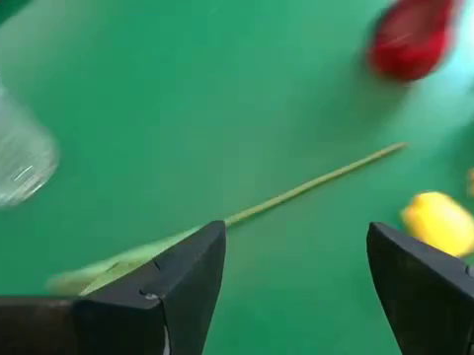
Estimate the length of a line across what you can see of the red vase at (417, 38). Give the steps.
Real span ≈ 6.0 cm
Endpoints: (376, 32), (451, 43)
Span in pixels = √((451 − 376)² + (43 − 32)²) = 76 px
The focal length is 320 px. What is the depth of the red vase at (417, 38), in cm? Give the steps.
Distance = focal length × real span ÷ span in pixels = 320 × 6.0 ÷ 76 = 25.3 cm
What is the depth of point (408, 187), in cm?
25.8
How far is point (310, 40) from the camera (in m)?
0.30
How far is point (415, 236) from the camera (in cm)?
23.1
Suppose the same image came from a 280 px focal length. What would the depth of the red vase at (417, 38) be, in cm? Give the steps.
Distance = focal length × real span ÷ span in pixels = 280 × 6.0 ÷ 76 = 22.1 cm
